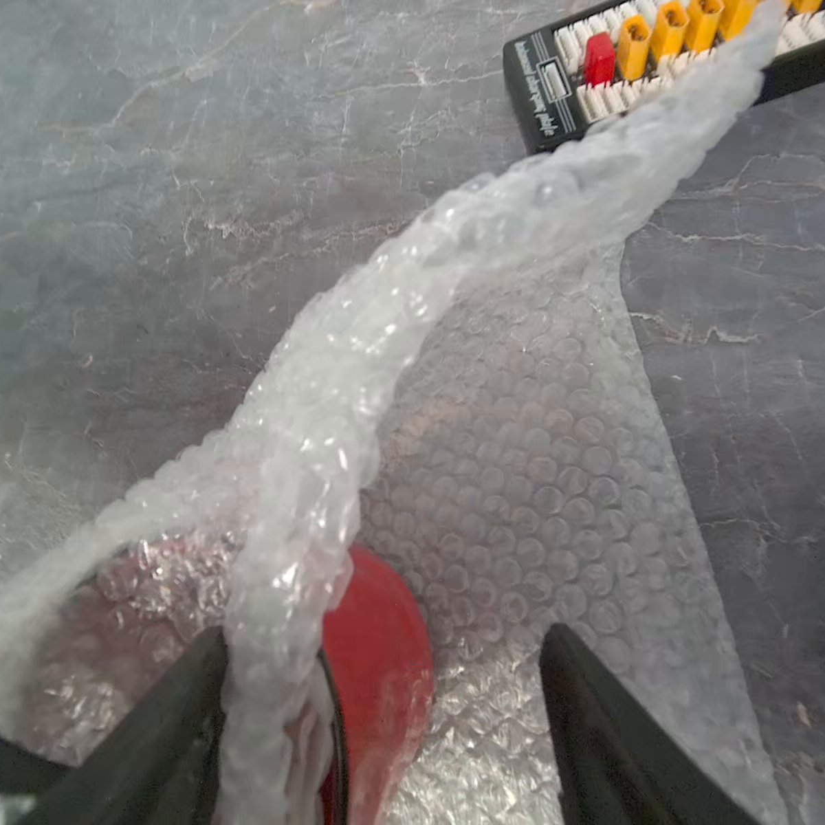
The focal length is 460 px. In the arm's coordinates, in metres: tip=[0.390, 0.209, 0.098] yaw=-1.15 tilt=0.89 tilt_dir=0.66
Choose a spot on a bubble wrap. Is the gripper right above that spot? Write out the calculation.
Bubble wrap: at (526, 442)
Spot straight below the gripper: (457, 638)
Offset right in the picture ≈ 0.032 m
Offset up in the picture ≈ 0.068 m
Picture right, in the arm's axes = (cos(yaw), sin(yaw)) = (cos(-1.15), sin(-1.15)) = (0.408, -0.913)
Picture up, in the arm's axes = (-sin(yaw), cos(yaw)) = (0.913, 0.408)
Move = offset right × picture right + offset up × picture up = 0.032 × (0.408, -0.913) + 0.068 × (0.913, 0.408) = (0.075, -0.001) m
New position = tip + move = (0.390, 0.209) + (0.075, -0.001) = (0.465, 0.208) m
Distance to move = √(0.075² + (-0.001)²) = 0.075 m
Lined up (within 0.02 m)? 0.075 ≥ 0.02, so no
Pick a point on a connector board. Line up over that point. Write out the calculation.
Connector board: at (685, 58)
Spot straight below the gripper: (457, 638)
Offset right in the picture ≈ 0.116 m
Offset up in the picture ≈ 0.217 m
Picture right, in the arm's axes = (cos(yaw), sin(yaw)) = (cos(-1.15), sin(-1.15)) = (0.408, -0.913)
Picture up, in the arm's axes = (-sin(yaw), cos(yaw)) = (0.913, 0.408)
Move = offset right × picture right + offset up × picture up = 0.116 × (0.408, -0.913) + 0.217 × (0.913, 0.408) = (0.245, -0.017) m
New position = tip + move = (0.390, 0.209) + (0.245, -0.017) = (0.635, 0.192) m
Distance to move = √(0.245² + (-0.017)²) = 0.246 m
Already lined up (within 0.02 m)? 0.246 ≥ 0.02, so no
